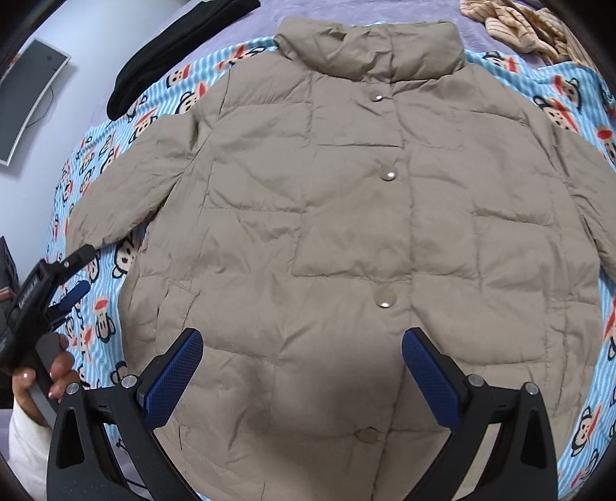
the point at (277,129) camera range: 21.0 centimetres.
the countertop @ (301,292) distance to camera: Can't see any countertop.
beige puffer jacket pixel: (346,231)
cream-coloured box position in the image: No cream-coloured box in view.
